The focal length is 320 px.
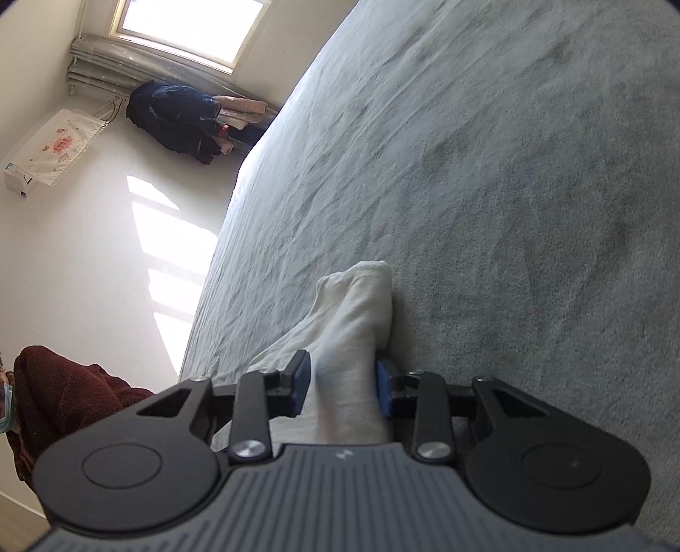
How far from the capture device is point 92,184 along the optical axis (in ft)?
5.694

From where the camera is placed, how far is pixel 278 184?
630 millimetres

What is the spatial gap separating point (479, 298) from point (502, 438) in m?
0.074

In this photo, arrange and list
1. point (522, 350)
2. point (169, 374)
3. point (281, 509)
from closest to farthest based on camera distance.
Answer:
point (281, 509) < point (522, 350) < point (169, 374)

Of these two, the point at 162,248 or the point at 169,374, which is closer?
the point at 169,374

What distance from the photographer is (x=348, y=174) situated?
29.8 cm

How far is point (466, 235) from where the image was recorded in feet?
0.446

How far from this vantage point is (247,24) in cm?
184.2

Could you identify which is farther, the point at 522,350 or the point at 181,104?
the point at 181,104

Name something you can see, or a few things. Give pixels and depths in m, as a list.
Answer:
- white garment (361, 297): 0.152 m
- bedspread (510, 191): 0.119 m

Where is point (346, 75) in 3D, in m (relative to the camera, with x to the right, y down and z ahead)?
(0.008, -0.371, 0.482)

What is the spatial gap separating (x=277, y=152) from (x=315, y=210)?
0.606m

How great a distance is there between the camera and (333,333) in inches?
6.01

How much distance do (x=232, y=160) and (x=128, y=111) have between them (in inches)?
45.06

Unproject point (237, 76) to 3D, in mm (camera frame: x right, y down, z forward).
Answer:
(-882, -1743, 2159)

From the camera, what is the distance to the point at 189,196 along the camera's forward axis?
225.7 cm

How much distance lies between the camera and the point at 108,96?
6.406ft

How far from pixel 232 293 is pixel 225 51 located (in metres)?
2.559
